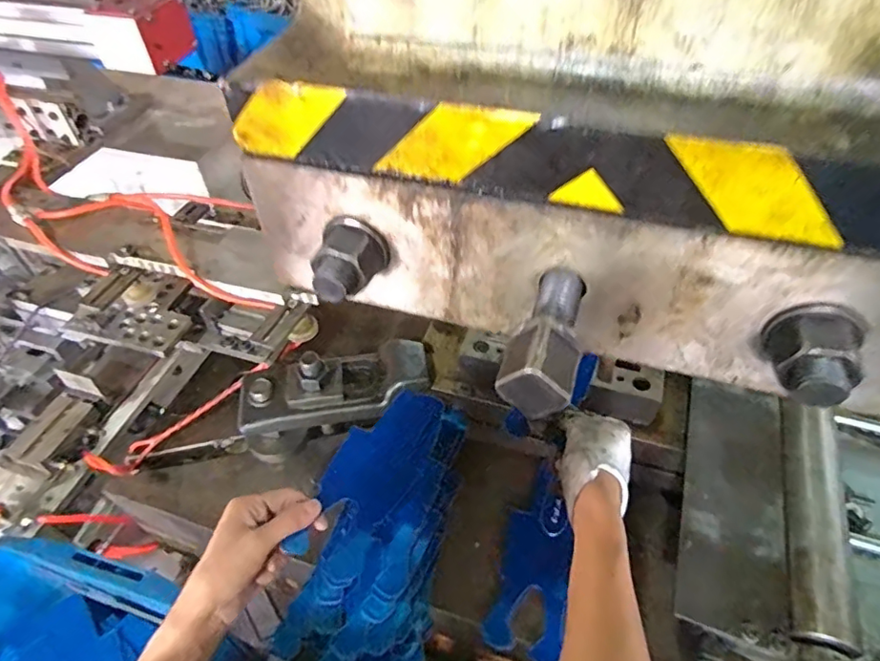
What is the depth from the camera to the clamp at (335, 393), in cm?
56.0
